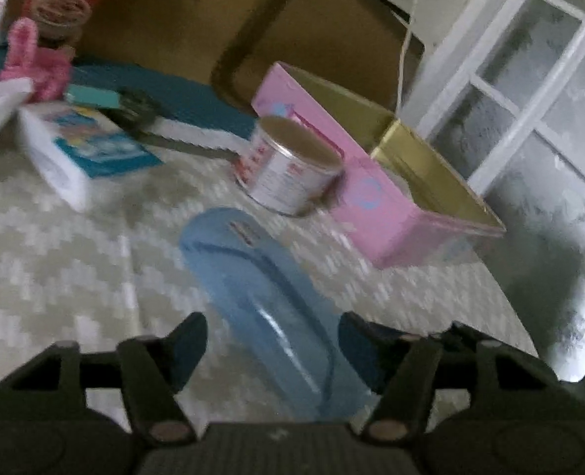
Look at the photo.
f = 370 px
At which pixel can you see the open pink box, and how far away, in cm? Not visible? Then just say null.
[373, 186], 33 cm
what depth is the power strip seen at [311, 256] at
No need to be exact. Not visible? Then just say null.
null
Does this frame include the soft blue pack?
Yes.
